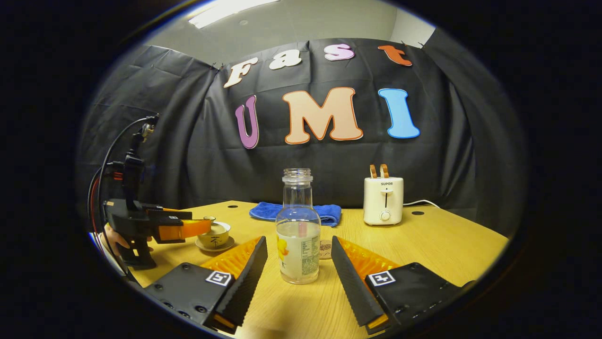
[request] Is the point at (268, 209) nearer to the point the photo was taken from than the point at (299, 228)?
[reply] nope
[request] Of the point at (365, 254) and the point at (348, 76), which one is farther from the camera?
[reply] the point at (348, 76)
[request] Between the point at (348, 76) and the point at (378, 103), how far is it?
[reply] 257mm
[request] what is distance of the point at (378, 103) to the camera
[reply] 605mm
[request] If you stretched a string from the point at (268, 209) straight to the point at (299, 228), how long would it be?
[reply] 469mm
